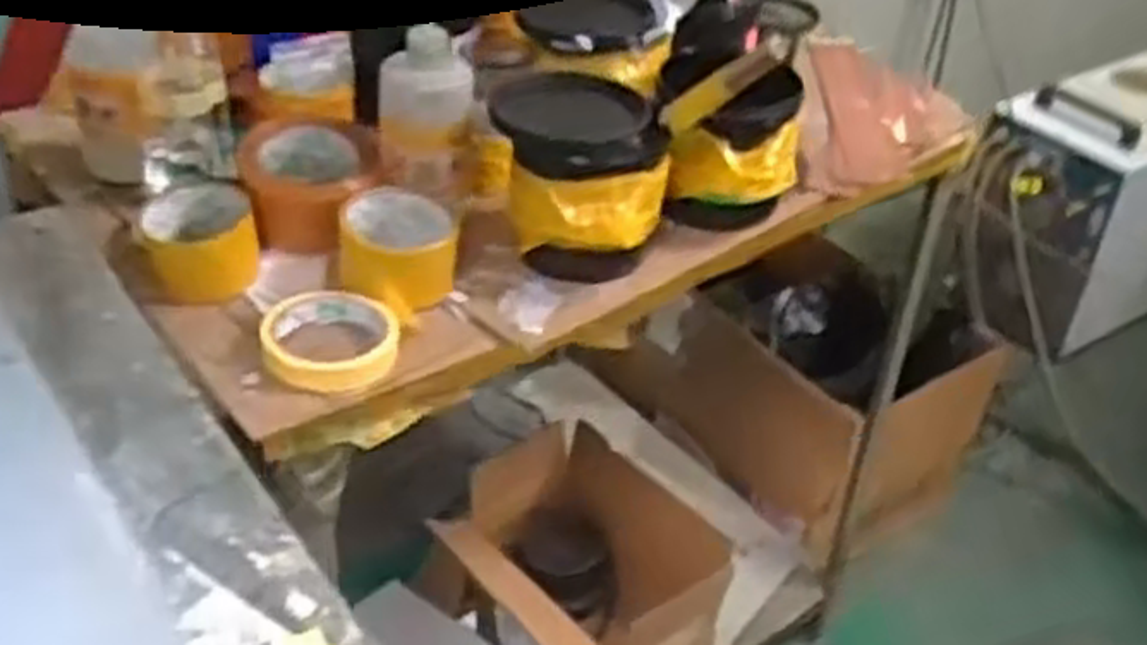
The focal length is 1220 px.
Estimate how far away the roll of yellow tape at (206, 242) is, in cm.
93.9
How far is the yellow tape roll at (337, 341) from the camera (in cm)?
87.3
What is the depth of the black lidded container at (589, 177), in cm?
96.5
